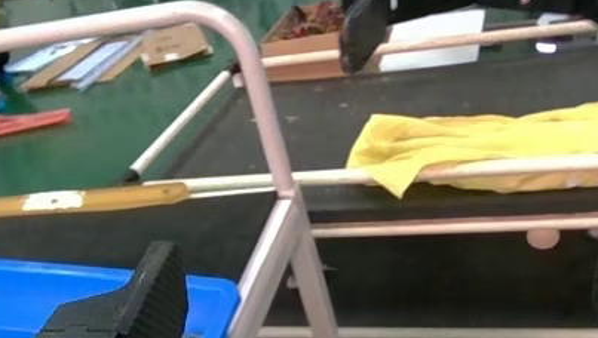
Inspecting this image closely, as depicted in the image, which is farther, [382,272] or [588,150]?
[382,272]

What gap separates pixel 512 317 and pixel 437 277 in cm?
22.7

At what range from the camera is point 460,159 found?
1156 mm

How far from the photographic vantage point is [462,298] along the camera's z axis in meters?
1.650

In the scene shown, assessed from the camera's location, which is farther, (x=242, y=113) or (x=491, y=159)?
(x=242, y=113)

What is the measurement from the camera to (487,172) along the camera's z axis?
1.119m

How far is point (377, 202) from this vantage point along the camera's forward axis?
120.1 cm

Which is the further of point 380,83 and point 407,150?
point 380,83

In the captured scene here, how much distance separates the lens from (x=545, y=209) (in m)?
1.114

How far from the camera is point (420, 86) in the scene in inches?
65.47

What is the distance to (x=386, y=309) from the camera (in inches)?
65.75

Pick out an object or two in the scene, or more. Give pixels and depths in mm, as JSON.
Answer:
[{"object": "yellow cloth", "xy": [552, 140], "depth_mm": 1150}]

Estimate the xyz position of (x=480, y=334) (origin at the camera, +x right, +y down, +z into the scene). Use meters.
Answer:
(0.443, 0.404, 1.519)

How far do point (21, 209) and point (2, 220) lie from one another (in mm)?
35

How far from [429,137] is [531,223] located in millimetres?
266

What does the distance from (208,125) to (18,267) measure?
3.477 ft

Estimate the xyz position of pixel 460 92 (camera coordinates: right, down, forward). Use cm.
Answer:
(40.0, -18.7, 158.5)

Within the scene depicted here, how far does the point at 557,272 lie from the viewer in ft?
5.242
